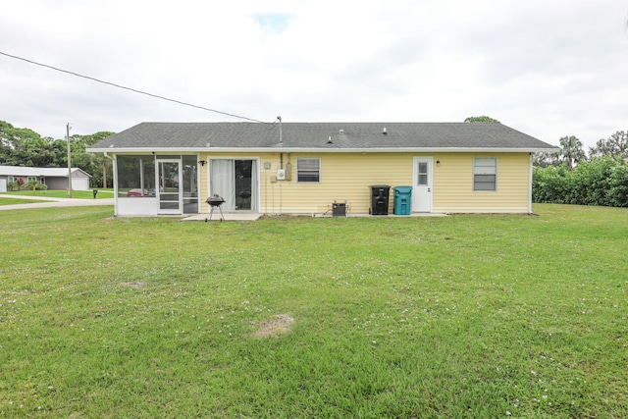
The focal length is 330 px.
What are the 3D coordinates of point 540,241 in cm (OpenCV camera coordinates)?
(457, 65, 673)

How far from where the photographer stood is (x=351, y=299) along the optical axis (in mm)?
3625

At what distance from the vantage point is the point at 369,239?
7.17m

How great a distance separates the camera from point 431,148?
1144 centimetres

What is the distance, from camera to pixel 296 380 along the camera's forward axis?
222cm

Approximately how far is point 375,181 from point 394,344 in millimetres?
9726

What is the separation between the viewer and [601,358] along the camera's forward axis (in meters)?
2.40

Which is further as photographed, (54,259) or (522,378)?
(54,259)

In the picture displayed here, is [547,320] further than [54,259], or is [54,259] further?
[54,259]

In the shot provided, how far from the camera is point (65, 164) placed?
2124 inches

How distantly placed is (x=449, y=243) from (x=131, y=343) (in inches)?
229

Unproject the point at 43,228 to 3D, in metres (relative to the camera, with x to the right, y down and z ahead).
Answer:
(-7.56, 0.52, 9.31)

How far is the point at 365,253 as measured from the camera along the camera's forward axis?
19.3 ft

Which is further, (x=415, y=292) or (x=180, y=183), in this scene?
(x=180, y=183)

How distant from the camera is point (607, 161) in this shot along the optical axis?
50.7 ft

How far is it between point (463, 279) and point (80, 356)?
13.5ft

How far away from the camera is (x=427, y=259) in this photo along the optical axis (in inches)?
212

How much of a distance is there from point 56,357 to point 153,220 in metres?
8.84

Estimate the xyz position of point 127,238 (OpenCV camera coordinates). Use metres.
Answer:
(-4.21, 0.66, 7.50)

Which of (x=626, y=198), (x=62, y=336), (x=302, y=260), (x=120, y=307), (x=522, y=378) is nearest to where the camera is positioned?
(x=522, y=378)

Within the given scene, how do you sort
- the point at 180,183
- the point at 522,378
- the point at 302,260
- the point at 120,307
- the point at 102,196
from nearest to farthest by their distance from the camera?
1. the point at 522,378
2. the point at 120,307
3. the point at 302,260
4. the point at 180,183
5. the point at 102,196

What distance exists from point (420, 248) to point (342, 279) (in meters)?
2.44

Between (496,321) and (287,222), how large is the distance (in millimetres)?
7520
